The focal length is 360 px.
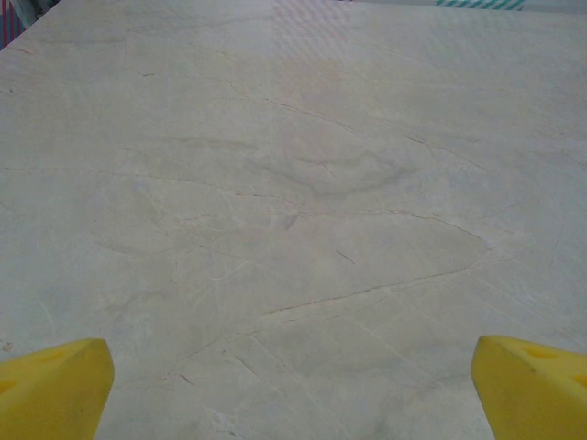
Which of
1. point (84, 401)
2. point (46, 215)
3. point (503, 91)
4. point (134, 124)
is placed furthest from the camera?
point (503, 91)

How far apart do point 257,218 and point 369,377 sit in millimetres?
94

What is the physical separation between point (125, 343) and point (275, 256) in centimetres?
7.6

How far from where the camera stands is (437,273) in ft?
0.566

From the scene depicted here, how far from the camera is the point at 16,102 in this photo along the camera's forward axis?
255mm

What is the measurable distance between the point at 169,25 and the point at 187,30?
2.2 cm

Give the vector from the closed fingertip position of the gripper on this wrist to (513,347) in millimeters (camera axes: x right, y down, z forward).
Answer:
(50, -6, -12)

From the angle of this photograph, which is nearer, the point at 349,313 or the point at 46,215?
the point at 349,313

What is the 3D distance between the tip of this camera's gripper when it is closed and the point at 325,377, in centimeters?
5.9

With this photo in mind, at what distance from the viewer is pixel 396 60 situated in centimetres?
29.2

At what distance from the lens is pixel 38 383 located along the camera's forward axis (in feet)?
0.224

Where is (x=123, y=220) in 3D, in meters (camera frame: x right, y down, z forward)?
(-0.088, 0.000, 0.190)

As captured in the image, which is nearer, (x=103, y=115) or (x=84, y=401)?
(x=84, y=401)

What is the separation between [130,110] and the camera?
0.250m

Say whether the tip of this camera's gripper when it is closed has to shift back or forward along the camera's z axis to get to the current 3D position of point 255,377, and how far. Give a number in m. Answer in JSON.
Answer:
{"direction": "forward", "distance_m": 0.050}

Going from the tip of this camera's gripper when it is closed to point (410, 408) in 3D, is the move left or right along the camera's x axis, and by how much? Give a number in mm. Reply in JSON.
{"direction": "right", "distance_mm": 46}

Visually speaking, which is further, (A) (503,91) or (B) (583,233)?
(A) (503,91)

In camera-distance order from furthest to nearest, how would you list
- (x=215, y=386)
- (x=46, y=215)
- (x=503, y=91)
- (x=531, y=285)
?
(x=503, y=91) > (x=46, y=215) > (x=531, y=285) > (x=215, y=386)

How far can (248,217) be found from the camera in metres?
0.192

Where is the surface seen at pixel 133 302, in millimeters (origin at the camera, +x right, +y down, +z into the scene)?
(-70, 37, 162)

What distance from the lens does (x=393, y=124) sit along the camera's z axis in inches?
9.51

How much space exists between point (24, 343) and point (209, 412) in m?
0.086

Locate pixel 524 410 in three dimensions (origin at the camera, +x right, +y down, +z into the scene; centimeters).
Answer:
(5.0, 4.0, 7.5)

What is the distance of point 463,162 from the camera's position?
219 millimetres

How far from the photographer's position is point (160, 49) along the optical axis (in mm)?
302

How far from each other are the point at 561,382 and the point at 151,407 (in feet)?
0.429

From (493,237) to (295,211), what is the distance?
104 millimetres
